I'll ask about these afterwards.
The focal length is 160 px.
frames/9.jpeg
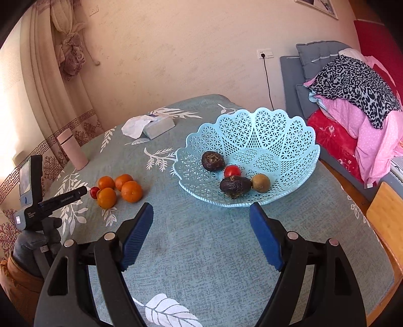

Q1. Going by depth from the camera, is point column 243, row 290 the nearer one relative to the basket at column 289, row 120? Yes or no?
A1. Yes.

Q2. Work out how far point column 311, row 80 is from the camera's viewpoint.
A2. Roughly 0.971 m.

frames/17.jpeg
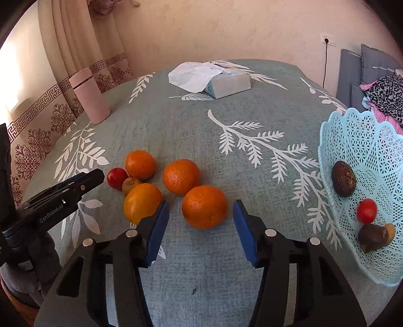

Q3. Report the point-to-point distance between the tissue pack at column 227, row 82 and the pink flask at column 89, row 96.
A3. Estimated: 0.337 m.

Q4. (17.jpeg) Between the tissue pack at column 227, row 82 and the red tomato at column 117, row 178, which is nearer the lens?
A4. The nearer one is the red tomato.

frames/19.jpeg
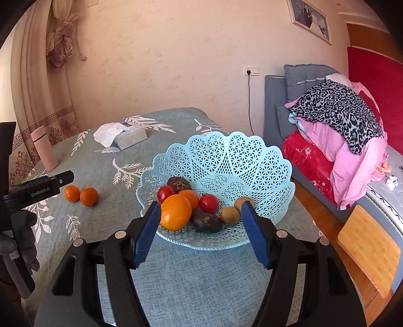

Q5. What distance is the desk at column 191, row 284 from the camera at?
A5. 0.131 m, roughly.

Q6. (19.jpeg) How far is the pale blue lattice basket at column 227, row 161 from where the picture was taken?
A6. Its depth is about 0.283 m.

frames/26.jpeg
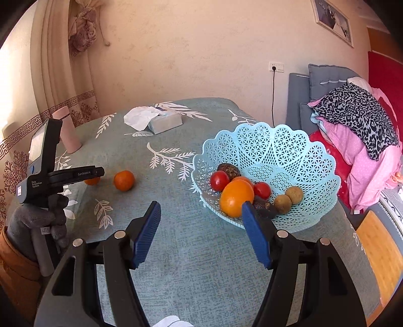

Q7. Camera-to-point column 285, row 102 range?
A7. Maybe 1.292 m.

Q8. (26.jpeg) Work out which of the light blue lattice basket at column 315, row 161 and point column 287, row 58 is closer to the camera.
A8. the light blue lattice basket at column 315, row 161

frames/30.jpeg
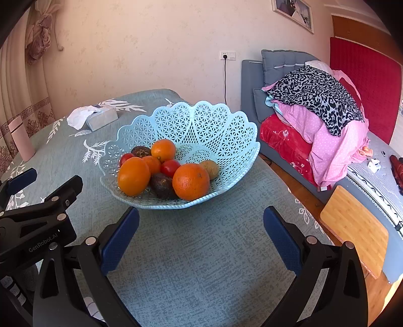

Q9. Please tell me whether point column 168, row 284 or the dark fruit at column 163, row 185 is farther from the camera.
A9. The dark fruit at column 163, row 185 sits farther back.

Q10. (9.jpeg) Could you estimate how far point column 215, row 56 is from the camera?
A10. Depth: 1.013 m.

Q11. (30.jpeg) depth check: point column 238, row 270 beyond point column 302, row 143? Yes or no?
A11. No.

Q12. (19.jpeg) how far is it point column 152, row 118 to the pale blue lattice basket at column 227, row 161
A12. Looks like 0.413 m.

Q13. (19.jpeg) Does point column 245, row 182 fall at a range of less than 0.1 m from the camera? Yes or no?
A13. No.

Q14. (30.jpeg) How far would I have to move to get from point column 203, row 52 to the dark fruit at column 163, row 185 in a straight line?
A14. I get 1.327 m.

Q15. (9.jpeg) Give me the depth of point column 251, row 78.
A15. Approximately 1.163 m.

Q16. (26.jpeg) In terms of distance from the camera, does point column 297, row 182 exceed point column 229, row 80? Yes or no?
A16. No.

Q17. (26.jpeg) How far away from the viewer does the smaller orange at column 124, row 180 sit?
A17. Around 0.238 m.

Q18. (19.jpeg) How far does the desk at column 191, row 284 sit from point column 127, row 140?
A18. Somewhere around 0.395 m.

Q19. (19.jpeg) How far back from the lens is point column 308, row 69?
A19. It's roughly 1.067 m from the lens.

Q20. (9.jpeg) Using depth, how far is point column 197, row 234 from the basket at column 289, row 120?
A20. About 0.230 m apart.

